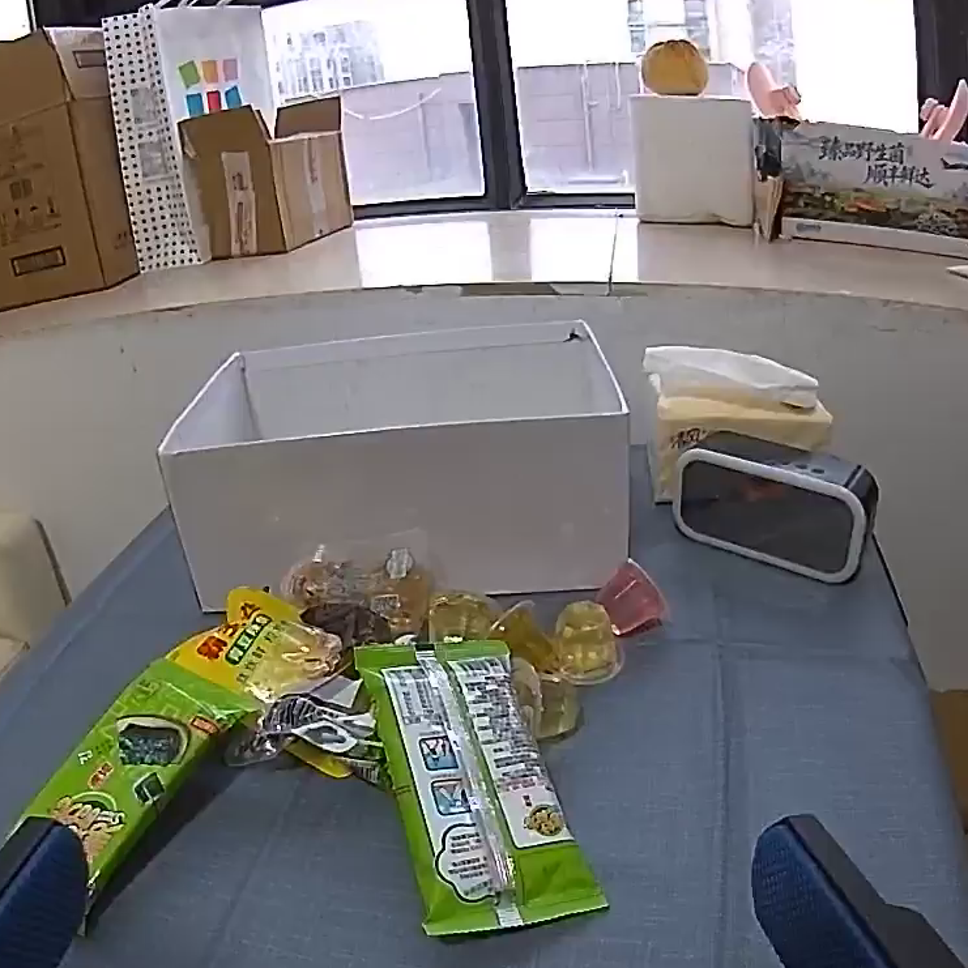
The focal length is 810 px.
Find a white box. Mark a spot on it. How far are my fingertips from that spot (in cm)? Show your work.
Where the fingertips would meet: pixel (418, 815), depth ≈ 12.9 cm
White box: pixel (489, 442), depth ≈ 45.6 cm
Forward = object depth - fingertip depth = 45.6 - 12.9 = 32.7 cm
Right of the fingertips ≈ 4.3 cm
Down from the fingertips ≈ -12.4 cm
Total distance = sqrt(forward^2 + right^2 + down^2) = sqrt(32.7^2 + 4.3^2 + (-12.4)^2) = 35.2 cm
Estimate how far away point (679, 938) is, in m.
0.296
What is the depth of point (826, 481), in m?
0.454
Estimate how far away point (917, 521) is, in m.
0.715
